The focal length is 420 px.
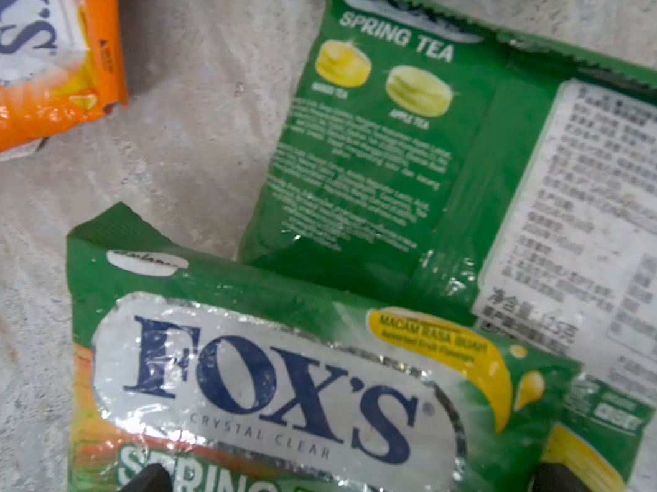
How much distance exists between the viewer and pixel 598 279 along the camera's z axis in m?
0.098

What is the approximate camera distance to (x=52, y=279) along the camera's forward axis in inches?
6.80

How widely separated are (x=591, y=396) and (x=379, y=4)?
0.113 m

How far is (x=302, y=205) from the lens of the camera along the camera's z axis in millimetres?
119

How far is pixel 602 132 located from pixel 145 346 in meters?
0.120

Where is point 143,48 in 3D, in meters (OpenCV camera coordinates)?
(-0.071, -0.071, 0.167)

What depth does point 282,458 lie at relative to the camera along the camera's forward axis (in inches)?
3.68

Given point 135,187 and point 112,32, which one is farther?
point 135,187

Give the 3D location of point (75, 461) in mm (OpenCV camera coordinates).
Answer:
(-62, 50, 108)

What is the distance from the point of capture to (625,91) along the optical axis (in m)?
0.101

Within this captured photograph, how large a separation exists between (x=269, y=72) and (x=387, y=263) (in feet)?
0.279

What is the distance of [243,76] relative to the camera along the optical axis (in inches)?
6.13

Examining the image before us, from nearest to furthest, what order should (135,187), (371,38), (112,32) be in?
(371,38) < (112,32) < (135,187)

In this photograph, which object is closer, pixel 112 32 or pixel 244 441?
pixel 244 441

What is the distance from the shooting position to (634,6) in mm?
125

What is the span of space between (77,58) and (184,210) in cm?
5.8

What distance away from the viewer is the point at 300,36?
15.1 centimetres
